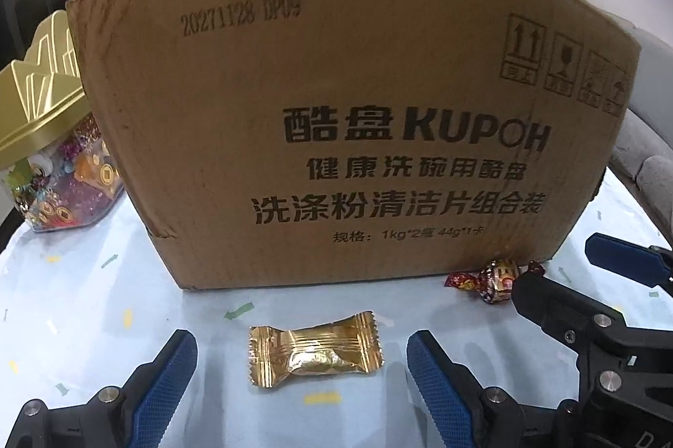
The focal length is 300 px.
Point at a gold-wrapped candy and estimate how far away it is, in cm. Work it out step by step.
Position in the image: (347, 344)
Opposite edges: (249, 359), (378, 341)
Apparent size = sqrt((378 - 249)^2 + (359 - 341)^2) = 130 px
True size ≈ 5.8 cm
Depth = focal length * true size / apparent size = 300 * 5.8 / 130 = 13.4 cm
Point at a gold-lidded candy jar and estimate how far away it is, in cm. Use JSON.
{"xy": [49, 158], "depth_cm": 16.1}
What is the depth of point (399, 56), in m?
0.070
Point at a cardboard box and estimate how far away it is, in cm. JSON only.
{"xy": [311, 107], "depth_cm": 8.3}
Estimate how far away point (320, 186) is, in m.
0.106
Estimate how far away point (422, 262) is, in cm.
14.1
